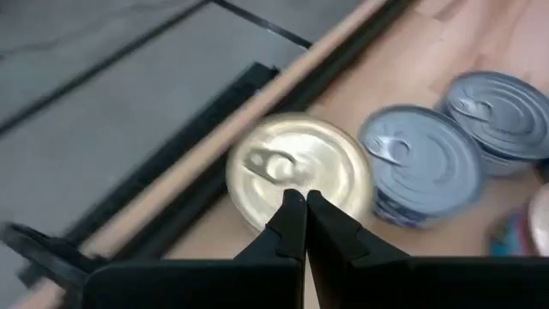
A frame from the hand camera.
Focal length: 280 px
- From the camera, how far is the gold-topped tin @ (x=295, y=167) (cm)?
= 17.4
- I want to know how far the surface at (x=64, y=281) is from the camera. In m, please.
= 0.143
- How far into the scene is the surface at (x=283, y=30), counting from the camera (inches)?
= 66.2
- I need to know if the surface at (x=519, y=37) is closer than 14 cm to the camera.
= Nope.
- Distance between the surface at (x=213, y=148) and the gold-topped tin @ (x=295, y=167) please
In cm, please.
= 7.4
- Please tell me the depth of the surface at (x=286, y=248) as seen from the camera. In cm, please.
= 6.2
